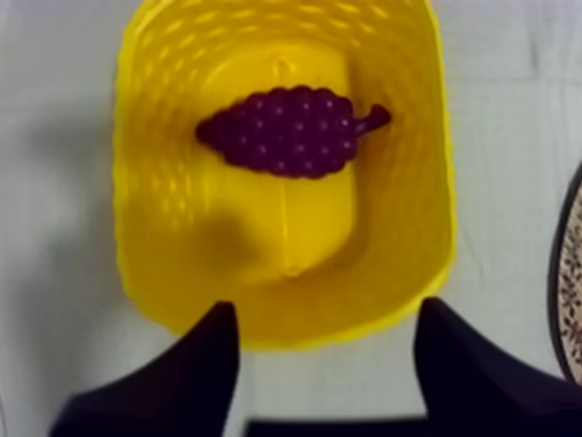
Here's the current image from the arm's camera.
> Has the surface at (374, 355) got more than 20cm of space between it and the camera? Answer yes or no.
Yes
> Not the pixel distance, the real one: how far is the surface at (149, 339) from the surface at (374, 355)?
19.1cm
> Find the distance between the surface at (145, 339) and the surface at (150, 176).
15.4cm
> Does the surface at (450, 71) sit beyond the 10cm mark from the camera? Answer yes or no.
Yes
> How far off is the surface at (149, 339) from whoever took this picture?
36.5cm
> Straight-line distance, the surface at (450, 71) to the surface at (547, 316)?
23.2cm
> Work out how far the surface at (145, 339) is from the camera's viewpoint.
36.5cm
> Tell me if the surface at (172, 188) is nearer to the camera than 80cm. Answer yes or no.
Yes
